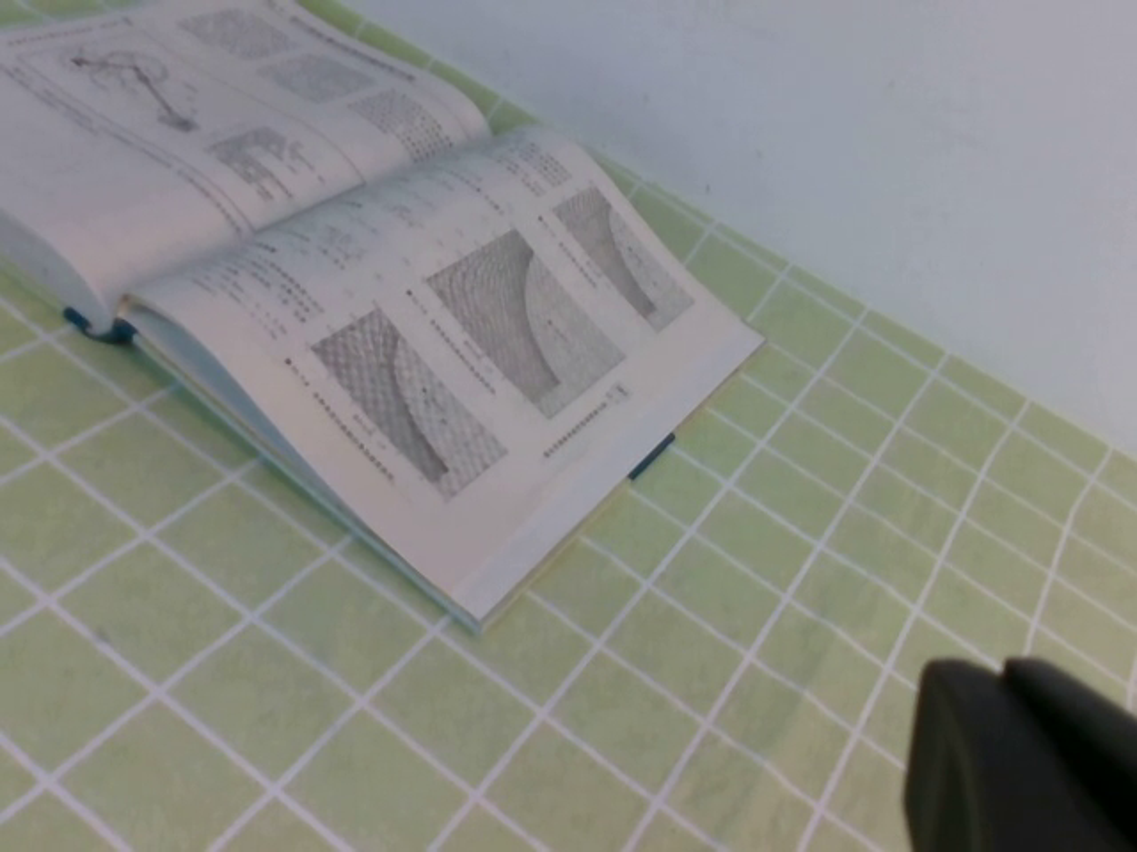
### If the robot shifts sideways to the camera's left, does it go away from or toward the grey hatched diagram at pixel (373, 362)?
toward

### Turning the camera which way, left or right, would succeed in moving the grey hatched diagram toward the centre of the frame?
left

